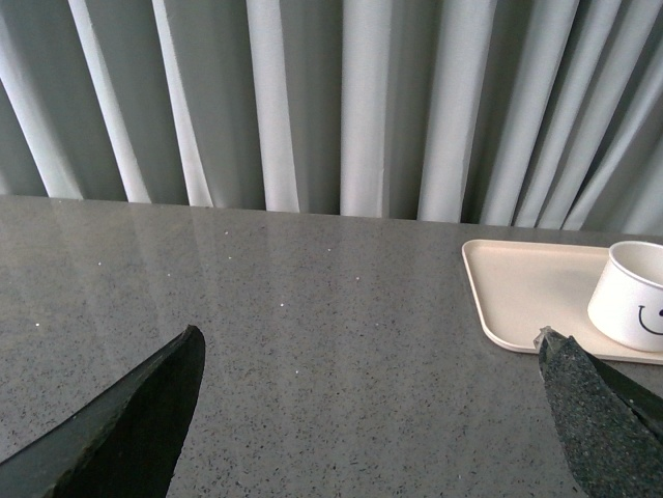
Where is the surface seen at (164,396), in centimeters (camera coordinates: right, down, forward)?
(-3.2, 2.7, 7.9)

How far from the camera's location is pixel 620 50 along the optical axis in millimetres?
505

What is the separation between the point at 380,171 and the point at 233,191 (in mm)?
257

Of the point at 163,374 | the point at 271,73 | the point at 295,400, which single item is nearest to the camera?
the point at 163,374

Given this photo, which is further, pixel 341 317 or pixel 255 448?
pixel 341 317

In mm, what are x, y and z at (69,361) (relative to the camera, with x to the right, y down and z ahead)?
(-261, 106, 410)

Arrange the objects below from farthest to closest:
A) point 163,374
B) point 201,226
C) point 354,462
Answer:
point 201,226 → point 354,462 → point 163,374

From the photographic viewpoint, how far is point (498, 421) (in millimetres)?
353

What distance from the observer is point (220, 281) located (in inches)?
20.92

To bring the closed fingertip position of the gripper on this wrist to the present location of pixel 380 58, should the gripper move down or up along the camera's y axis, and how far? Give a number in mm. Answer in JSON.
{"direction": "up", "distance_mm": 282}

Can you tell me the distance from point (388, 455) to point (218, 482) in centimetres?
13.2

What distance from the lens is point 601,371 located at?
0.263 feet

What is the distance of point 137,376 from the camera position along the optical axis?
0.078 m

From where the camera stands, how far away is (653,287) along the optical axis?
376 millimetres

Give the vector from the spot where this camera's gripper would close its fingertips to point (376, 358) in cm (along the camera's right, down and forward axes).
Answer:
(3.7, 8.2, 31.4)

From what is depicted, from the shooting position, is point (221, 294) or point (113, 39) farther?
point (113, 39)

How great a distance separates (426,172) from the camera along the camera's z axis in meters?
0.658

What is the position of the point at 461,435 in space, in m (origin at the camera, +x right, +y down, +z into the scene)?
(0.109, 0.150, 0.342)

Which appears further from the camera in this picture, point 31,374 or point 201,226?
point 201,226

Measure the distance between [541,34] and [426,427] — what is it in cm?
48.6

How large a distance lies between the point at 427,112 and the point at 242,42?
0.944 feet

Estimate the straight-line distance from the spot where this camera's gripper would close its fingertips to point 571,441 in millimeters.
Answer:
48

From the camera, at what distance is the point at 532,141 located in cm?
59.1

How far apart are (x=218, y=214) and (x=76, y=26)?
1.104ft

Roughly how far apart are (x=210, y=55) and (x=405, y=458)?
56.4 centimetres

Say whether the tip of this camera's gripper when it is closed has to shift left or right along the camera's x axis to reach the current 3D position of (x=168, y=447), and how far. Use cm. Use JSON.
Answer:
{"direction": "left", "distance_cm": 4.2}

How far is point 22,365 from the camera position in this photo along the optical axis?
0.404 m
